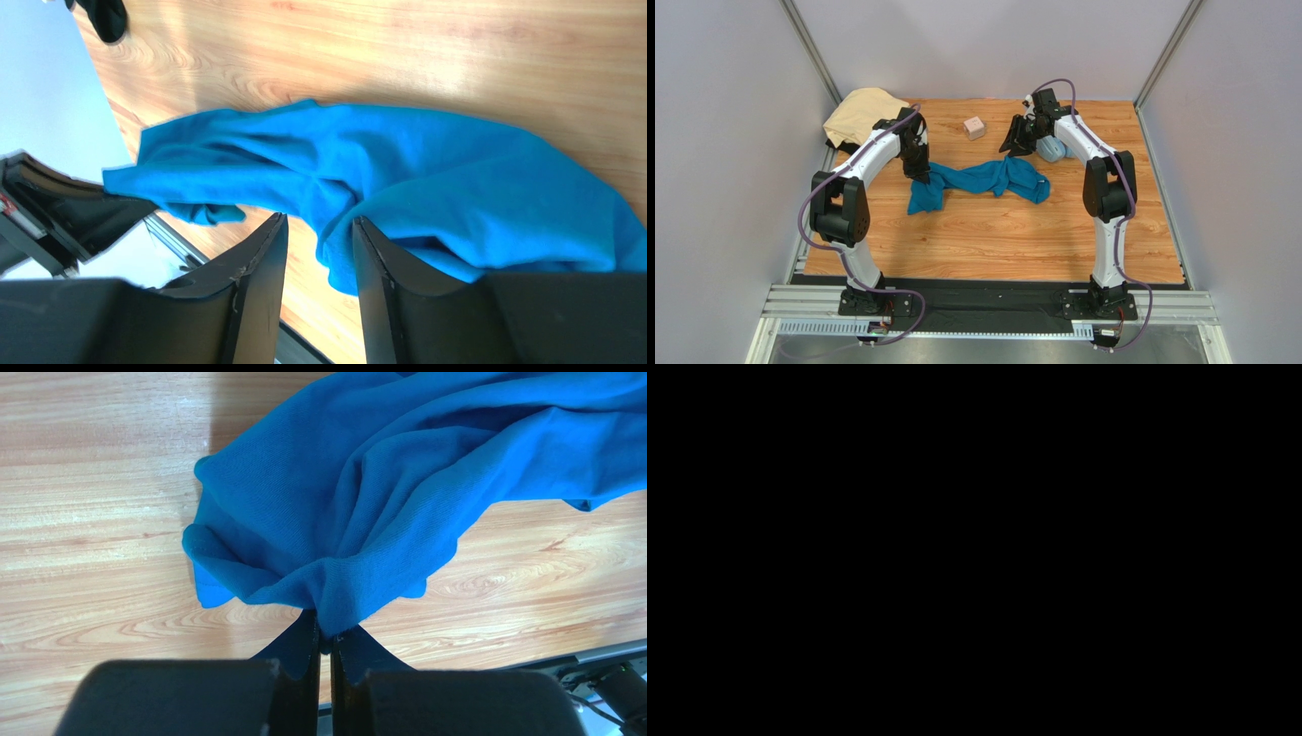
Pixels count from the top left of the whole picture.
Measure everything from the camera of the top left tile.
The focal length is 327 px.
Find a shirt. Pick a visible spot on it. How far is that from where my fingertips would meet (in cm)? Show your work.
Where the fingertips would meet: pixel (318, 218), depth ≈ 14.9 cm
Shirt: pixel (455, 182), depth ≈ 16.9 cm
Ahead = object depth - fingertip depth = 16.9 - 14.9 = 2.0 cm
Right of the fingertips ≈ 7.2 cm
Down from the fingertips ≈ -1.6 cm
Straight-line distance = √(ahead² + right² + down²) = √(2.0² + 7.2² + (-1.6)²) = 7.6 cm
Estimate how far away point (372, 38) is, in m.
0.198
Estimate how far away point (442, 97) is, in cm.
18.6
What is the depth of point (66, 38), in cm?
54.7
